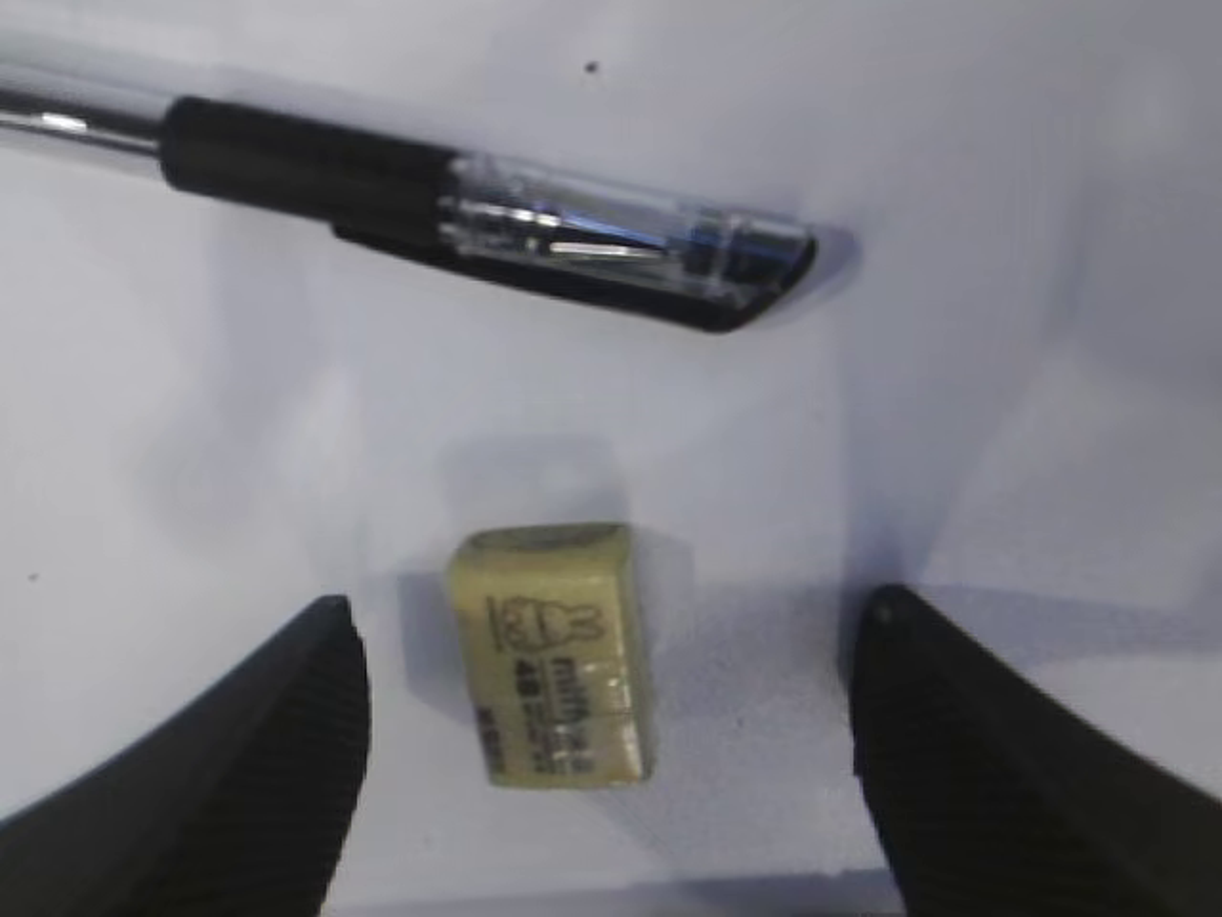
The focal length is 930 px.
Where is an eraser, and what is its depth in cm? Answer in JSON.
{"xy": [556, 652], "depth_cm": 11.2}
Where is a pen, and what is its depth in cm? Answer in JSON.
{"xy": [480, 213], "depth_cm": 9.7}
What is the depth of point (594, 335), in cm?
10.9
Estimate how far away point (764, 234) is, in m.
0.096
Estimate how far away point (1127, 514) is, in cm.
10.9
